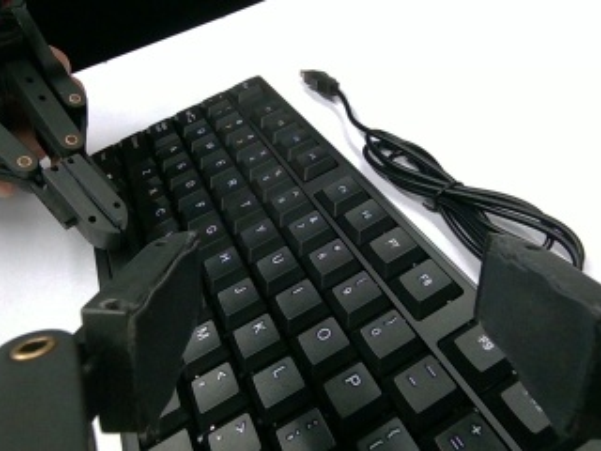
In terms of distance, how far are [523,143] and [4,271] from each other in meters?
0.285

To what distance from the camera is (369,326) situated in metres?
0.135

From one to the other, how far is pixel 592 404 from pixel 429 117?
198 millimetres

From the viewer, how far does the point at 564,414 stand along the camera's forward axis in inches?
2.72

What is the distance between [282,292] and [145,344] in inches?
3.48

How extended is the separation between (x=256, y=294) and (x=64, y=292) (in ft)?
0.366

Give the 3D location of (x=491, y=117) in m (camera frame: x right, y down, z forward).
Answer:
(0.106, -0.060, 0.227)

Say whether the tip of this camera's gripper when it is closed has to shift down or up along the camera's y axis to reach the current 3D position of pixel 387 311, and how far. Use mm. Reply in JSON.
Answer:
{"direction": "down", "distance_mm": 23}

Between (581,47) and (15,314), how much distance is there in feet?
1.169

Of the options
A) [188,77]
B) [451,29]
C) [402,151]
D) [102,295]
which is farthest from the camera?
[188,77]

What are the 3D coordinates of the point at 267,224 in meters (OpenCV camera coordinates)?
(-0.014, 0.000, 0.177)

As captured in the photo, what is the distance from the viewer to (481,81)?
9.89 inches

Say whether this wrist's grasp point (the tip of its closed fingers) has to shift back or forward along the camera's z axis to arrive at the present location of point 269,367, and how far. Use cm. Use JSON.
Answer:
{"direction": "forward", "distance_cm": 2.1}

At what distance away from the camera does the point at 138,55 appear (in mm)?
391

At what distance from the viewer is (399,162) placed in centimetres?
21.5

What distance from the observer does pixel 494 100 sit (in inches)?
9.32

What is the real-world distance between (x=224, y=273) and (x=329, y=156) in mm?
76

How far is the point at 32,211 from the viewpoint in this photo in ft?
0.829

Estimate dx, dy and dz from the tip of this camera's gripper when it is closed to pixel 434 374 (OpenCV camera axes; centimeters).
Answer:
(3.2, 3.8, 0.8)

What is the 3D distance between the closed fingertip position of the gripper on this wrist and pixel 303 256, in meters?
0.055

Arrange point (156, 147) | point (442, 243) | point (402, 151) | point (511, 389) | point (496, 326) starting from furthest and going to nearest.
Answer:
point (156, 147)
point (402, 151)
point (442, 243)
point (511, 389)
point (496, 326)

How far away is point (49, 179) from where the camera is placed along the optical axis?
16.8cm

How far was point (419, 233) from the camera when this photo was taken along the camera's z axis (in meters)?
0.157

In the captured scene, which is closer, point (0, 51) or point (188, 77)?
point (0, 51)

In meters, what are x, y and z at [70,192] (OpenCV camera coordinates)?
(-0.097, -0.014, 0.170)

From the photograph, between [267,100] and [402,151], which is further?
[267,100]
